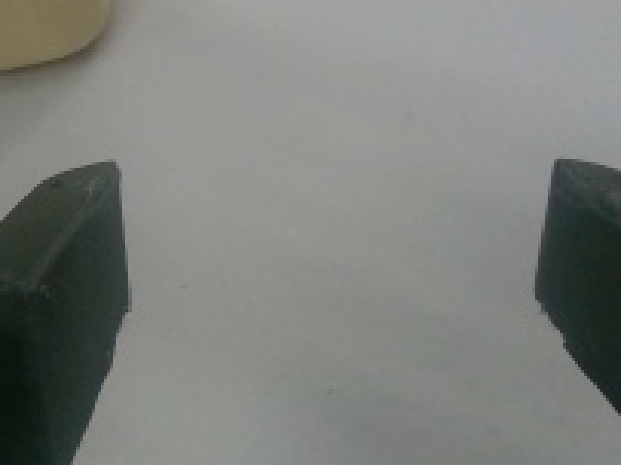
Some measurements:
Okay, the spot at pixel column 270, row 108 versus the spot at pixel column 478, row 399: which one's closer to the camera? spot at pixel column 478, row 399
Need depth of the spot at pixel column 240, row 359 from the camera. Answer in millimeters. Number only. 166
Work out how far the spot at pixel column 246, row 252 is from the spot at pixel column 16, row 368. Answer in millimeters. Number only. 112
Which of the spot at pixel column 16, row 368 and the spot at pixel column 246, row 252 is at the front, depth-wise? spot at pixel column 16, row 368
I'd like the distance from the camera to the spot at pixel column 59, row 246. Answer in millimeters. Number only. 78
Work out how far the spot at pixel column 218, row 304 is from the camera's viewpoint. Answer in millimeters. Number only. 174
